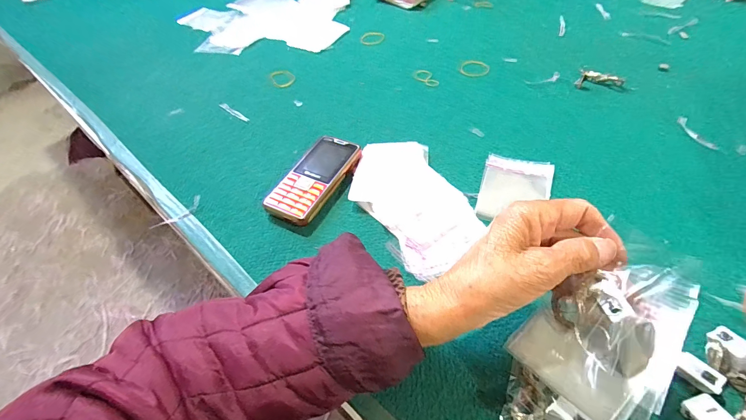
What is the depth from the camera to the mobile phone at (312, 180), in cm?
39.0
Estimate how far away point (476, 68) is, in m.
0.525
